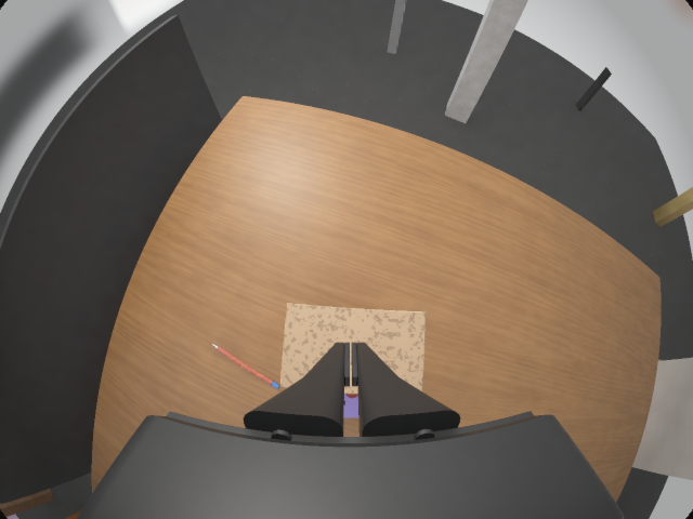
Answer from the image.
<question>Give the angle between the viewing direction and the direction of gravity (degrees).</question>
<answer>17</answer>
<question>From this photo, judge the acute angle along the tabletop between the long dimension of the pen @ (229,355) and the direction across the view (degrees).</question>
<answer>27</answer>
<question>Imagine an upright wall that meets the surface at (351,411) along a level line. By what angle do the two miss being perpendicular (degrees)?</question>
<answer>0</answer>
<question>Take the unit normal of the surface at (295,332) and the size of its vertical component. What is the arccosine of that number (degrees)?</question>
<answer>0</answer>
